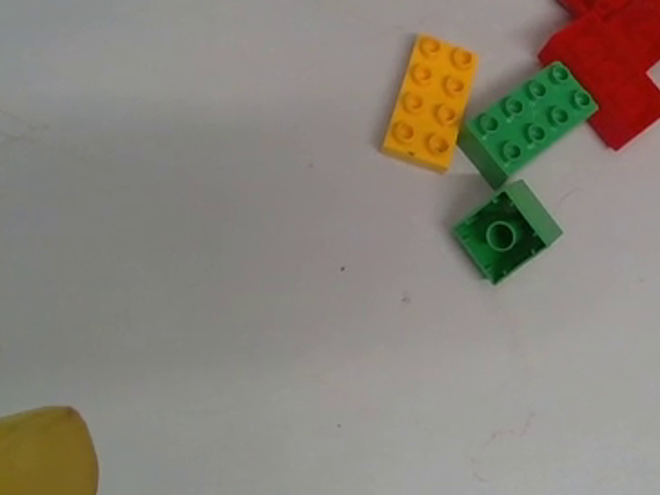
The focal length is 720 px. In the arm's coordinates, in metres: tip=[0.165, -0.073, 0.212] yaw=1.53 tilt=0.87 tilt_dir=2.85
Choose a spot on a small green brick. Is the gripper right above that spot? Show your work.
Small green brick: pixel (504, 232)
Going straight down, the gripper lands at: (305, 458)
Gap right in the picture ~ 0.079 m
Gap up in the picture ~ 0.092 m
Picture right, in the arm's axes = (cos(yaw), sin(yaw)) = (cos(1.53), sin(1.53)) = (0.041, 0.999)
Picture up, in the arm's axes = (-sin(yaw), cos(yaw)) = (-0.999, 0.041)
Move = gap right * picture right + gap up * picture up = 0.079 * (0.041, 0.999) + 0.092 * (-0.999, 0.041) = (-0.089, 0.083) m
Target = tip + move = (0.165, -0.073) + (-0.089, 0.083) = (0.076, 0.010) m
Distance to move = sqrt((-0.089)**2 + 0.083**2) = 0.122 m
Lined up (within 0.02 m)? 0.122 >= 0.02, so no
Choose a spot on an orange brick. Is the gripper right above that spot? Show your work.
Orange brick: pixel (430, 102)
Going straight down, the gripper lands at: (305, 458)
Gap right in the picture ~ 0.048 m
Gap up in the picture ~ 0.154 m
Picture right, in the arm's axes = (cos(yaw), sin(yaw)) = (cos(1.53), sin(1.53)) = (0.041, 0.999)
Picture up, in the arm's axes = (-sin(yaw), cos(yaw)) = (-0.999, 0.041)
Move = gap right * picture right + gap up * picture up = 0.048 * (0.041, 0.999) + 0.154 * (-0.999, 0.041) = (-0.152, 0.054) m
Target = tip + move = (0.165, -0.073) + (-0.152, 0.054) = (0.013, -0.019) m
Distance to move = sqrt((-0.152)**2 + 0.054**2) = 0.161 m
Lined up (within 0.02 m)? 0.161 >= 0.02, so no
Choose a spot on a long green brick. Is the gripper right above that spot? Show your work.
Long green brick: pixel (528, 122)
Going straight down, the gripper lands at: (305, 458)
Gap right in the picture ~ 0.092 m
Gap up in the picture ~ 0.145 m
Picture right, in the arm's axes = (cos(yaw), sin(yaw)) = (cos(1.53), sin(1.53)) = (0.041, 0.999)
Picture up, in the arm's axes = (-sin(yaw), cos(yaw)) = (-0.999, 0.041)
Move = gap right * picture right + gap up * picture up = 0.092 * (0.041, 0.999) + 0.145 * (-0.999, 0.041) = (-0.141, 0.098) m
Target = tip + move = (0.165, -0.073) + (-0.141, 0.098) = (0.024, 0.025) m
Distance to move = sqrt((-0.141)**2 + 0.098**2) = 0.172 m
Lined up (within 0.02 m)? 0.172 >= 0.02, so no
